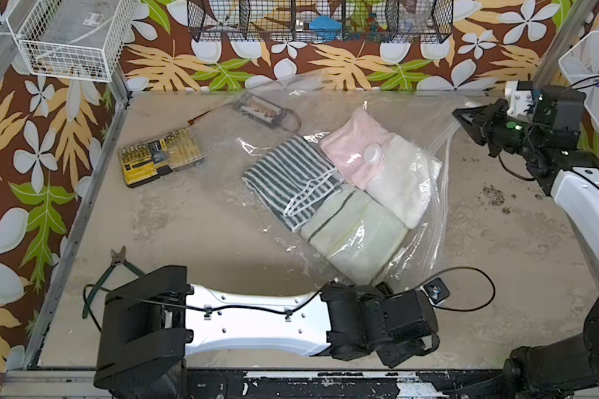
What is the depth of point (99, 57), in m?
0.78
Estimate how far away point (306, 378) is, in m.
0.79
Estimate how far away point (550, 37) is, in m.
1.12
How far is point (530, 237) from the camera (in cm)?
95.8
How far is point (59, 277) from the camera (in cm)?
94.3
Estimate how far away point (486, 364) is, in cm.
80.0
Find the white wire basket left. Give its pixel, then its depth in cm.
(68, 16), 89.0 cm
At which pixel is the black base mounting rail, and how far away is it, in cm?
(278, 396), 76.5 cm
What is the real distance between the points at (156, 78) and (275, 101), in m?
0.35
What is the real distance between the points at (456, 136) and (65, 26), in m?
0.81
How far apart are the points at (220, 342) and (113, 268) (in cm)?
56.9
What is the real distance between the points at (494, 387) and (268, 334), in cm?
52.8
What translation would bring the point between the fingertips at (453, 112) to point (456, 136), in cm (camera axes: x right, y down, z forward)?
-0.1, 4.8, -1.9
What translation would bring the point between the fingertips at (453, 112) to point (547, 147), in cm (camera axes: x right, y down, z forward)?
8.5, 6.6, -17.5
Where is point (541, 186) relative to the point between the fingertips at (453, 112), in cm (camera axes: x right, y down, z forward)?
6.5, 12.3, -19.6
